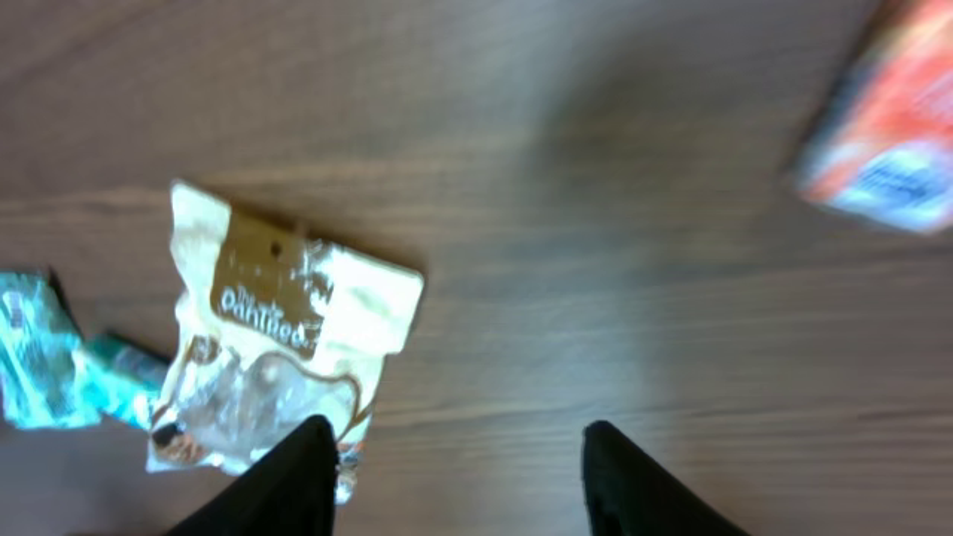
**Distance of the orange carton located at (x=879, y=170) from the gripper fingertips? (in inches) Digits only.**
7.2

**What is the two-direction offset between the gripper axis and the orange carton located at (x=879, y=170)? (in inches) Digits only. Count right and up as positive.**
[5.8, 1.2]

